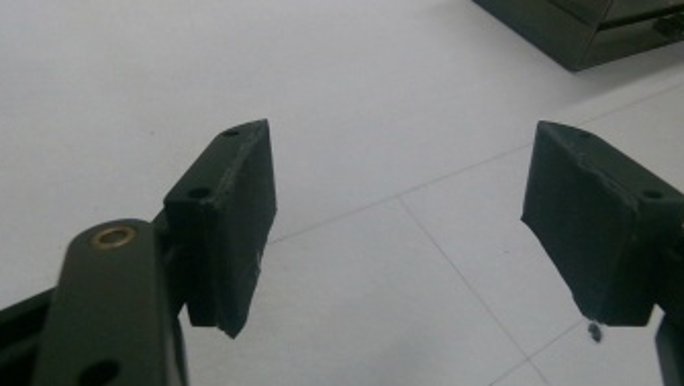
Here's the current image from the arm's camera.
Of pixel (546, 52) and pixel (437, 131), which has the smaller depth?
pixel (437, 131)
In terms of depth, which comes first from the camera: pixel (448, 52) or pixel (339, 174)?
pixel (339, 174)
Tell me how far into the scene pixel (227, 72) sits, measured from the camera. (Unit: centimetres) Number only.
27.1
How far off is pixel (433, 252) from whoever took this picture, in centimetres? Number only.
19.6
distance camera pixel (399, 211)
(Unit: centimetres) Number only.
21.0
How distant is pixel (339, 174) from pixel (399, 211), in centimetres? Number only.
3.5
Say how far pixel (433, 252) is from pixel (448, 52). (Unit: centimetres) Number only.
17.8
